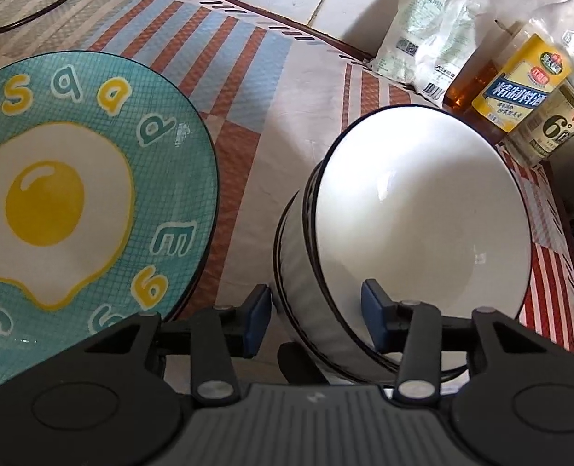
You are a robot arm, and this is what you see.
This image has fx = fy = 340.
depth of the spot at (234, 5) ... 32.9 cm
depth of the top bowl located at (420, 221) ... 16.7 cm
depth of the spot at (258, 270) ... 20.6 cm
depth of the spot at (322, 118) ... 28.7 cm
